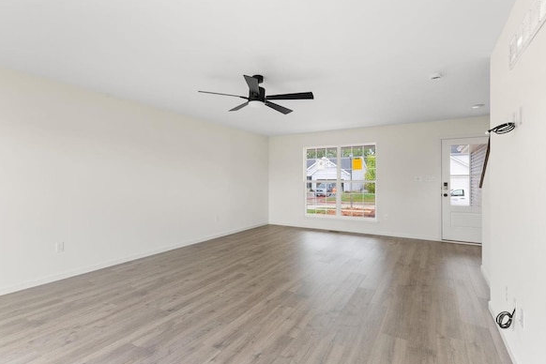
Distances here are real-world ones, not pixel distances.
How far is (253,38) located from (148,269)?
10.9ft

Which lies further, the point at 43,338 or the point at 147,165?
the point at 147,165

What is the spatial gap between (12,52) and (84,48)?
782 millimetres

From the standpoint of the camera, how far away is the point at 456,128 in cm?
558

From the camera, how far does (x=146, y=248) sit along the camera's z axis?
15.0 ft

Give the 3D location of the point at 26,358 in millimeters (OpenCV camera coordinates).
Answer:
(-1774, 1272, 1933)

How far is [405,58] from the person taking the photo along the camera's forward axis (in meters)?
2.86

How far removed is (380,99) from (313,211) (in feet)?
12.2

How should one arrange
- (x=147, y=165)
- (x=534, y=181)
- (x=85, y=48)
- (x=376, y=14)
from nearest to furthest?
(x=534, y=181), (x=376, y=14), (x=85, y=48), (x=147, y=165)

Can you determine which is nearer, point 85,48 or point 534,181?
point 534,181

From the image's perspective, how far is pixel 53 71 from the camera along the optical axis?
3.13 meters

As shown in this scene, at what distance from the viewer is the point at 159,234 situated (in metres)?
4.76

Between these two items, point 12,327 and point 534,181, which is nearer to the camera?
point 534,181

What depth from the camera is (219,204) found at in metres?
6.09

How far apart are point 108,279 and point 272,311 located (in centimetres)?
229

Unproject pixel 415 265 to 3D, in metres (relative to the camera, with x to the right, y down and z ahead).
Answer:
(2.13, 1.25, 4.15)

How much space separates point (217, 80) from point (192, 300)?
2587mm

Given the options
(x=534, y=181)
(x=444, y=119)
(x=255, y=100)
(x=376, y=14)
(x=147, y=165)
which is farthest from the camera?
(x=444, y=119)

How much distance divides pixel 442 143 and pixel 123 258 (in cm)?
636

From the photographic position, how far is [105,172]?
3977 millimetres

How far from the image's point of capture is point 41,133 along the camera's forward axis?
130 inches

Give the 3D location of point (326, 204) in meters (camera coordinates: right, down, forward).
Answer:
(1.41, 0.60, 7.18)

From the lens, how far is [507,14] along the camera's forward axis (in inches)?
82.9
